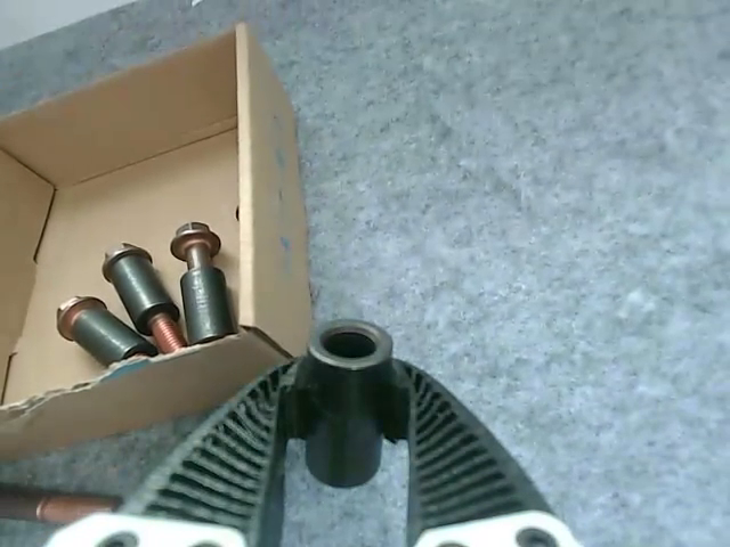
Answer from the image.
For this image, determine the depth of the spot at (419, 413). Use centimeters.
10.6
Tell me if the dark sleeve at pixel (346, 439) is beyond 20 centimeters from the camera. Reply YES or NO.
NO.
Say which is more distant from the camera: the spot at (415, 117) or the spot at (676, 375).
spot at (415, 117)
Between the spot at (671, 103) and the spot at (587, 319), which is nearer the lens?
spot at (587, 319)
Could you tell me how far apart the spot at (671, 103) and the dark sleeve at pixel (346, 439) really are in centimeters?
18.1
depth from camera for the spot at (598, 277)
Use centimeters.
17.5
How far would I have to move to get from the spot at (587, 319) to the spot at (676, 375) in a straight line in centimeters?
3.0
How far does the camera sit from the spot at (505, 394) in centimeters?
16.5
